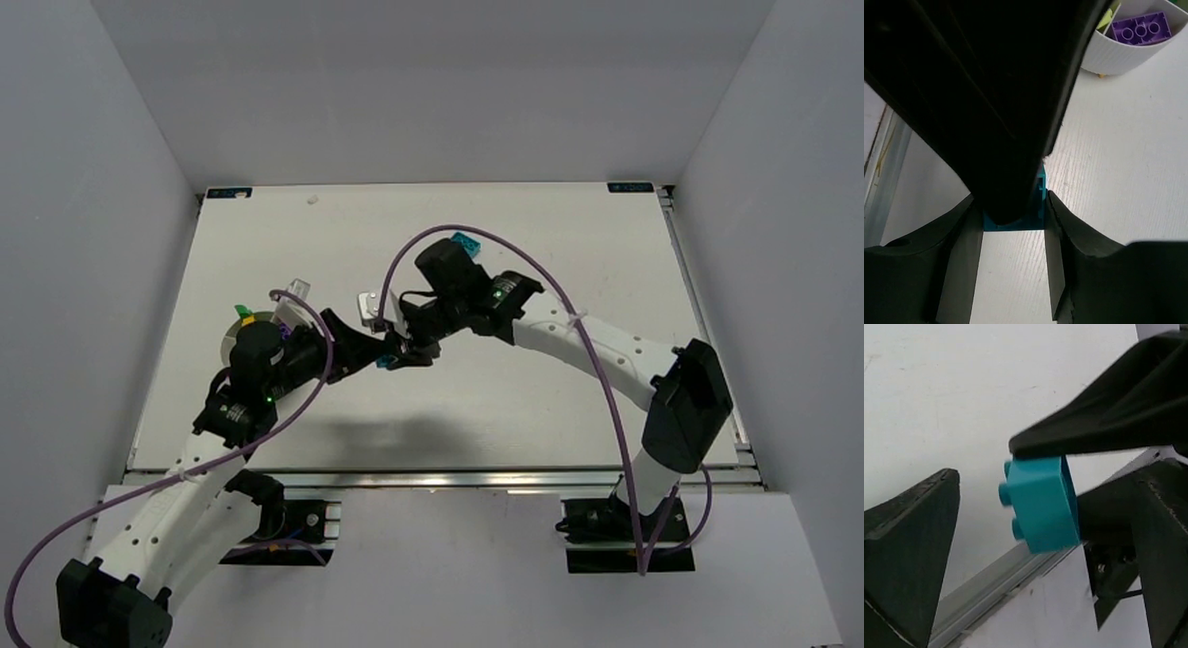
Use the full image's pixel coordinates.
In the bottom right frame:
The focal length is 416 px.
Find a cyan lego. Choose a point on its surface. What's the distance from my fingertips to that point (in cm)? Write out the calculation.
Where the fingertips would meet: at (1042, 478), depth ≈ 14.9 cm
Cyan lego: at (1042, 502), depth ≈ 14.0 cm
Ahead = object depth − fingertip depth = 14.0 − 14.9 = -0.9 cm
Right of the fingertips ≈ 0.0 cm
Down from the fingertips ≈ 0.7 cm
Distance = √(ahead² + right² + down²) = √((-0.9)² + 0.0² + 0.7²) = 1.1 cm
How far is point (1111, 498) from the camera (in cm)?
17.2
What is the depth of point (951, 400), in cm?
38.3
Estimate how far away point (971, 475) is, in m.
0.393
